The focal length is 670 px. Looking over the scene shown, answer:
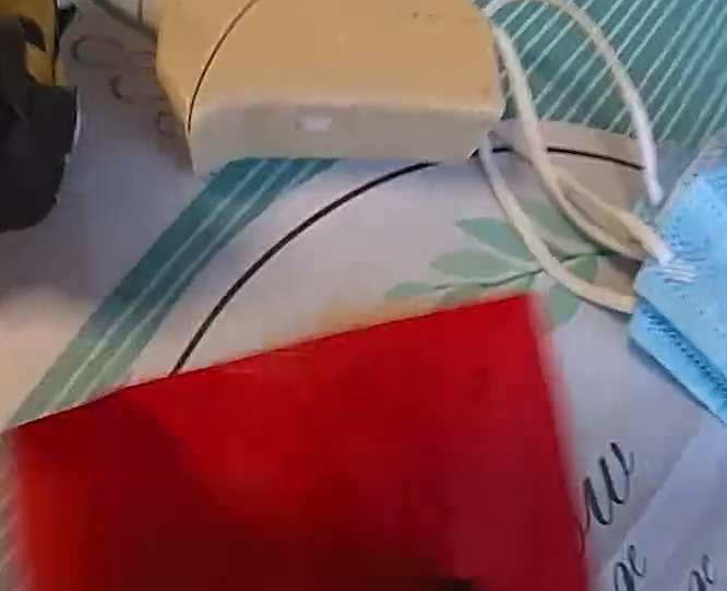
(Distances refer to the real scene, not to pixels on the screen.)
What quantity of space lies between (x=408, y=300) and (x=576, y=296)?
3.2cm

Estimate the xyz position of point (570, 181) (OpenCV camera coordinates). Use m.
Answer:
(0.040, -0.023, 0.125)

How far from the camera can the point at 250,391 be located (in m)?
0.105

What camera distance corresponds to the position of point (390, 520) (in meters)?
0.104

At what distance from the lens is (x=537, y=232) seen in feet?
0.399

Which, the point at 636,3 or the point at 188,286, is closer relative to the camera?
the point at 188,286

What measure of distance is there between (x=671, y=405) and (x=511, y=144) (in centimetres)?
5.7

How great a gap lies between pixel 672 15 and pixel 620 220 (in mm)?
62

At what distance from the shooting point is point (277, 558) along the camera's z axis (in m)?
0.099

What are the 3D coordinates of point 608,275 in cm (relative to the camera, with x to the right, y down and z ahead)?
(4.6, -0.5, 12.2)

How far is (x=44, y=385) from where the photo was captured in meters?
0.102

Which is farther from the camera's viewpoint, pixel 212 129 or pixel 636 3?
pixel 636 3

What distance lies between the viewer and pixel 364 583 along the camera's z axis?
101 millimetres

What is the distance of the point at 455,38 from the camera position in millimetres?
104

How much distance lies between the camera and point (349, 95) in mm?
99

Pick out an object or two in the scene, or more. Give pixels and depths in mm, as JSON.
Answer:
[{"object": "beige box", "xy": [329, 57], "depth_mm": 100}, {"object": "red sheet", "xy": [296, 516], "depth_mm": 102}]

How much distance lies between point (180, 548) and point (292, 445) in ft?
0.079
